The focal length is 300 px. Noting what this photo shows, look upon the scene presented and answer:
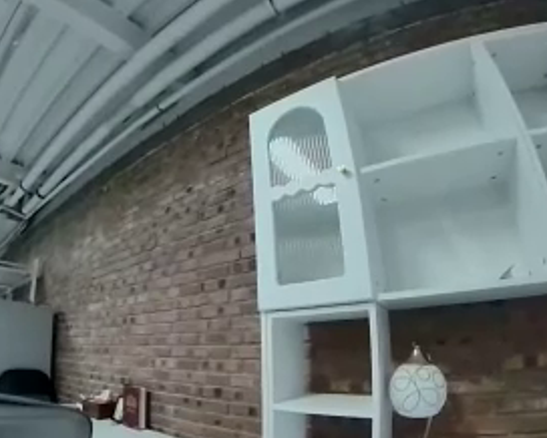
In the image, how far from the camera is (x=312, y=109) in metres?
0.905

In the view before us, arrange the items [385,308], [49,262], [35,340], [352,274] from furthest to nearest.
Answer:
[49,262]
[35,340]
[385,308]
[352,274]

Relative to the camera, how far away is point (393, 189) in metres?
0.861

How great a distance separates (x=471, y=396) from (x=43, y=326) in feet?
8.420

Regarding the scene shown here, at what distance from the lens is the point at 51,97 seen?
183.6 centimetres

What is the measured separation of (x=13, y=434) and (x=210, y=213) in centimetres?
136.6

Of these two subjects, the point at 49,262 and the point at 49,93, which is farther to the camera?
the point at 49,262

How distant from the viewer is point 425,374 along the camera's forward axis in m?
0.574

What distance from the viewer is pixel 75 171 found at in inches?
78.81

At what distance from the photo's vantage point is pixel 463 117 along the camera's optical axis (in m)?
0.926

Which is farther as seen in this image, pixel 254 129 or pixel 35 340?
pixel 35 340

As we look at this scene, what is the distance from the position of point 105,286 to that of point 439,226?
5.903ft

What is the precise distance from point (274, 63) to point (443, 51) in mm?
933

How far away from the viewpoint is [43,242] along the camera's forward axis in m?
2.483

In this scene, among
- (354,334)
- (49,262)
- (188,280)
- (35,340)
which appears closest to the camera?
(354,334)

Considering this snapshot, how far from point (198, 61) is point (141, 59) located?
0.887ft

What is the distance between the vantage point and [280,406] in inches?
26.06

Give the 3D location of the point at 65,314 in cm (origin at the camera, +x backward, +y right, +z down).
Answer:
(-188.7, -158.8, 67.1)

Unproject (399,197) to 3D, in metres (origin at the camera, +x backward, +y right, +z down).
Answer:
(-0.907, 0.371, -0.071)

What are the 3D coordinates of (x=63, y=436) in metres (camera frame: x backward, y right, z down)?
(-0.090, -0.092, 0.093)

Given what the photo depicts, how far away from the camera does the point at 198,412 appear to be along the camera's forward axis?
1.085 meters

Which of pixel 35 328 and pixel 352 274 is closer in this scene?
pixel 352 274

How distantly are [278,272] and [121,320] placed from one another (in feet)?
4.000
